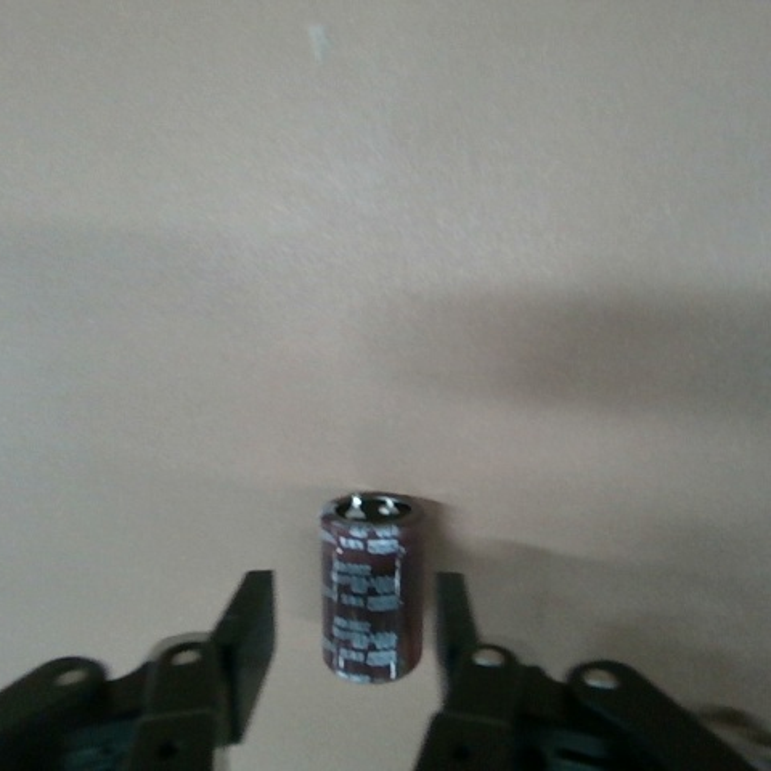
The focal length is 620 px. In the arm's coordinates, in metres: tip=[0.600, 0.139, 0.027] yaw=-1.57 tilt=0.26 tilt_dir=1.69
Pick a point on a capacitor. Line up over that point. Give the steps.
Capacitor: at (373, 530)
Going straight down, the gripper lands at: (353, 624)
Error right in the image ~ 0.005 m
Error up in the image ~ 0.025 m
Image right, in the arm's axes = (cos(yaw), sin(yaw)) = (cos(-1.57), sin(-1.57)) = (0.001, -1.000)
Image up, in the arm's axes = (-sin(yaw), cos(yaw)) = (1.000, 0.001)
Move = error right * image right + error up * image up = 0.005 * (0.001, -1.000) + 0.025 * (1.000, 0.001) = (0.025, -0.005) m
New position = tip + move = (0.600, 0.139) + (0.025, -0.005) = (0.625, 0.134) m
Length of the move = sqrt(0.025**2 + (-0.005)**2) = 0.025 m
Already lined up (within 0.02 m)? 0.025 >= 0.02, so no
